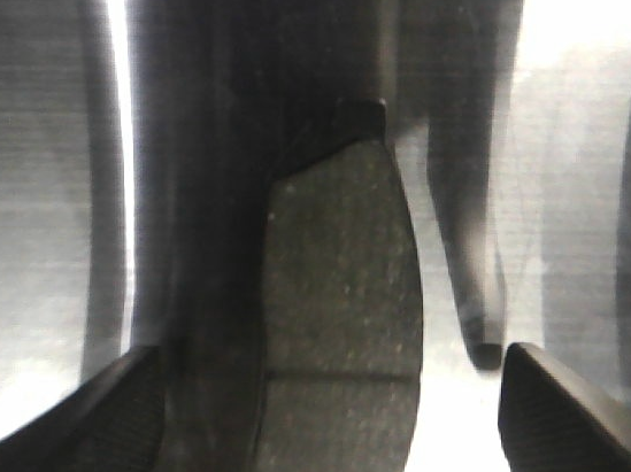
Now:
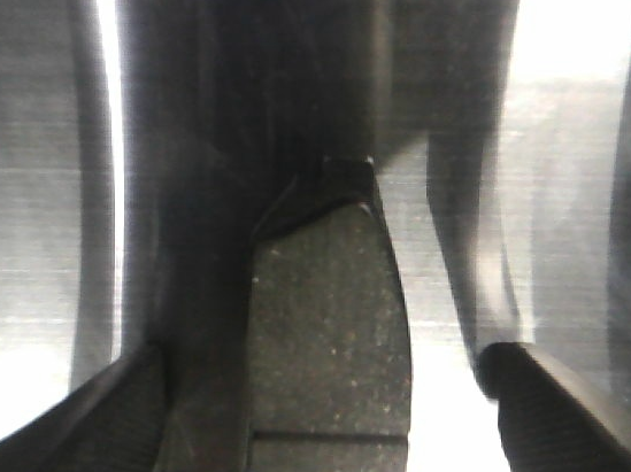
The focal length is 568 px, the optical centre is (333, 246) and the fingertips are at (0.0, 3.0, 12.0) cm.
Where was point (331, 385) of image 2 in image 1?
[344, 323]
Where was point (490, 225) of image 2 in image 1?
[499, 168]
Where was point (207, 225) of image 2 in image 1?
[221, 169]
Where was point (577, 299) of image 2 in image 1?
[586, 243]
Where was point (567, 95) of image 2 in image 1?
[576, 36]
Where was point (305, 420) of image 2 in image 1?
[318, 360]
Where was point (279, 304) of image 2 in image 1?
[294, 241]
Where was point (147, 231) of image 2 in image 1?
[161, 175]
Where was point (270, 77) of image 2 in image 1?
[285, 19]
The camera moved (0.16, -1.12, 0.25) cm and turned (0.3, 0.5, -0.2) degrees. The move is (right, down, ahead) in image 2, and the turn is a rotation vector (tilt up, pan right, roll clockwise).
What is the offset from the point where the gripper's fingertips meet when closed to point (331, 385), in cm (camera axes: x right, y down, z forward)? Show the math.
Match in image 1: (344, 323)
Lens distortion: small
Corrected for the turn = (344, 323) rotated by (-0.3, -0.5, 0.2) degrees = (339, 326)
Shift in y = 326 - 385 = -59 px
Pixels from centre = 326 - 246 = 80 px
Depth = (focal length × move down - pixels from centre × move ahead) / shift = (568 × (-1.12) - 80 × 0.25) / (-59) = (-636.16 - 20) / (-59) = -656.16 / (-59) = 11.1 cm
Right of the camera = (x - centre x) × depth / focal length = (331 - 333) × 11.1 / 568 = 0.0 cm
Down from the camera = (y - centre y) × depth / focal length = (385 - 246) × 11.1 / 568 = 2.7 cm
Offset = (right, down, depth) - fingertips = (0.0, 2.7, 11.1) - (0.0, 3.0, 12.0) = (0.0, -0.3, -0.9) cm
Would the fingertips close on that exact spot? yes
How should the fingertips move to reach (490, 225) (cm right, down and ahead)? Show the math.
Match in image 1: (499, 168)
Lens distortion: small
Corrected for the turn = (499, 168) rotated by (-0.3, -0.5, 0.2) degrees = (494, 172)
Shift in y = 172 - 225 = -53 px
Pixels from centre = 172 - 246 = -74 px
Depth = (focal length × move down - pixels from centre × move ahead) / shift = (568 × (-1.12) - (-74) × 0.25) / (-53) = (-636.16 - (-18.5)) / (-53) = -617.66 / (-53) = 11.7 cm
Right of the camera = (x - centre x) × depth / focal length = (490 - 333) × 11.7 / 568 = 3.2 cm
Down from the camera = (y - centre y) × depth / focal length = (225 - 246) × 11.7 / 568 = -0.4 cm
Offset = (right, down, depth) - fingertips = (3.2, -0.4, 11.7) - (0.0, 3.0, 12.0) = (3.2, -3.4, -0.3) cm
Would the fingertips close on that exact spot? no
